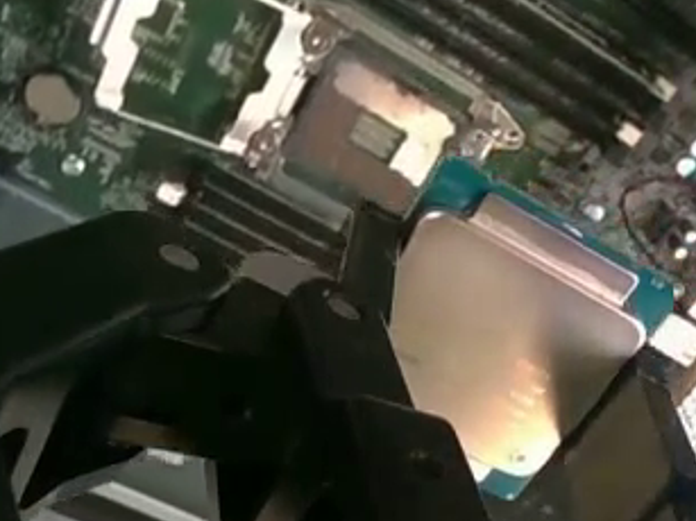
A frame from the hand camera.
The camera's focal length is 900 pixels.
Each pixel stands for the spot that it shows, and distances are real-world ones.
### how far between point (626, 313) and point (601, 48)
22.7 cm.

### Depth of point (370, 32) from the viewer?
34.8 cm.

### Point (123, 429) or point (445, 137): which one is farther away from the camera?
Point (445, 137).

